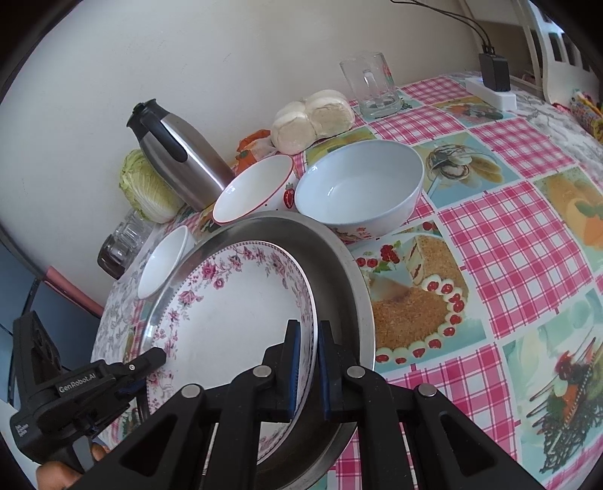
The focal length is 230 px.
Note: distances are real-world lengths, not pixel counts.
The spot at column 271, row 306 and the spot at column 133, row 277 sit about 21 inches from each other.
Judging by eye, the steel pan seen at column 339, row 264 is 5 inches from the camera.
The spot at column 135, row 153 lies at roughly 15 inches from the camera.
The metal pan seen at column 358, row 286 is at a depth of 5 inches.
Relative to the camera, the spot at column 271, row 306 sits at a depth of 7 inches.
